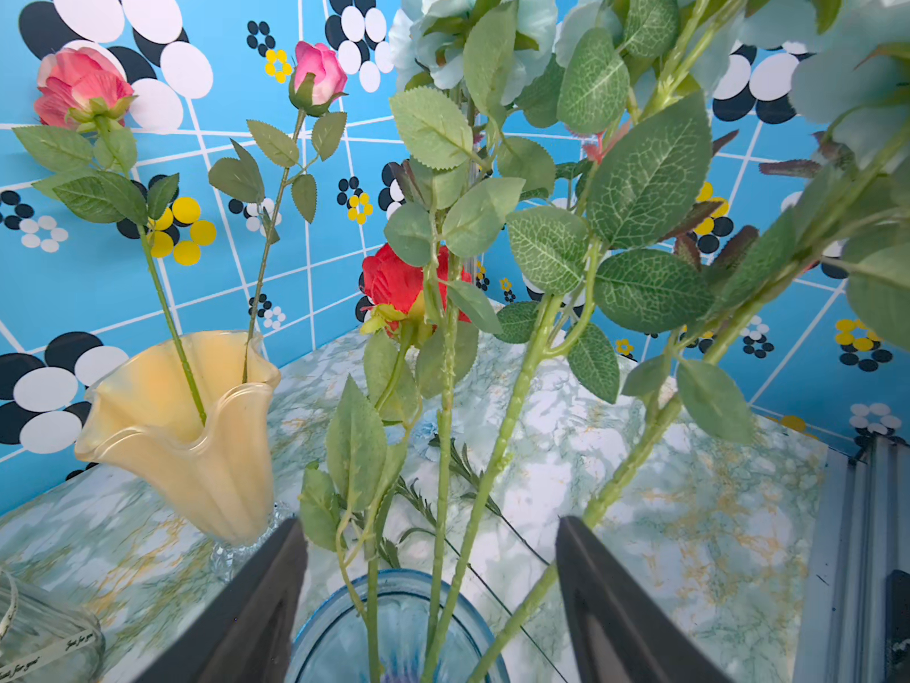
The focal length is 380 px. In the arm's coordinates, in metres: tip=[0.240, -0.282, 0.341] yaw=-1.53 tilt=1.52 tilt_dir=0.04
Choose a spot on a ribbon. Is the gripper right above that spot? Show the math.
Ribbon: at (38, 658)
Spot straight below the gripper: below the picture
Offset right in the picture: about -0.295 m
Offset up in the picture: about 0.075 m
Picture right, in the arm's axes = (cos(yaw), sin(yaw)) = (cos(-1.53), sin(-1.53)) = (0.041, -0.999)
Picture up, in the arm's axes = (-sin(yaw), cos(yaw)) = (0.999, 0.041)
Move = offset right * picture right + offset up * picture up = -0.295 * (0.041, -0.999) + 0.075 * (0.999, 0.041) = (0.063, 0.298) m
Target = tip + move = (0.240, -0.282) + (0.063, 0.298) = (0.303, 0.016) m
Length of the move = sqrt(0.063^2 + 0.298^2) = 0.305 m
Lined up (within 0.02 m)? 0.305 >= 0.02, so no
